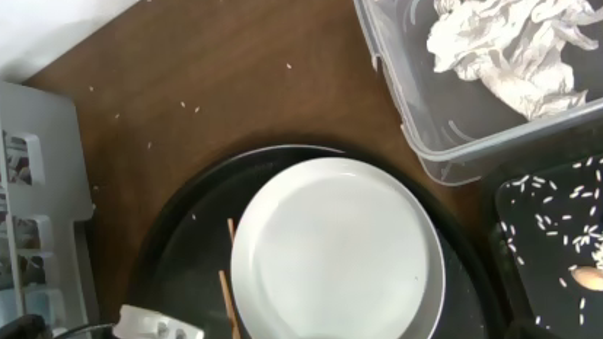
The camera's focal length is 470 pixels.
If you measured from the camera, would pixel (x=356, y=106) or pixel (x=10, y=74) be closer? Answer in a sentence. The nearer to the camera, of pixel (x=356, y=106) and pixel (x=10, y=74), is pixel (x=356, y=106).
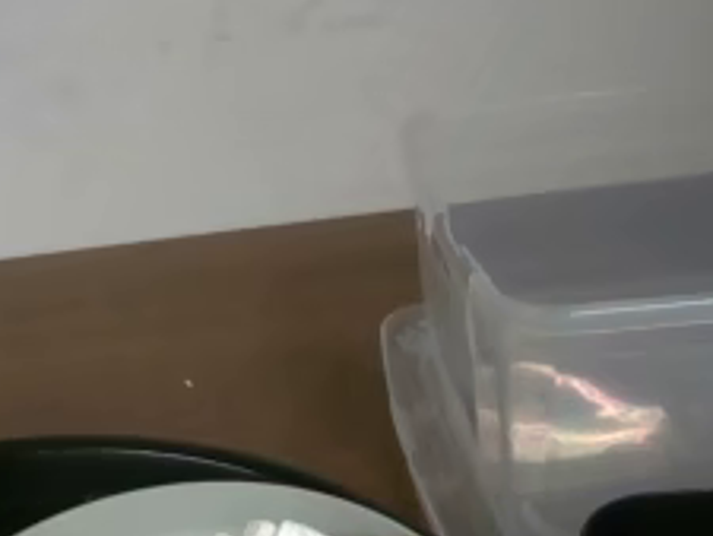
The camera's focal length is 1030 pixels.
If you measured from the camera, would pixel (x=610, y=350) or pixel (x=556, y=245) be closer? Answer in a sentence. The nearer to the camera, of pixel (x=610, y=350) and pixel (x=556, y=245), is pixel (x=610, y=350).
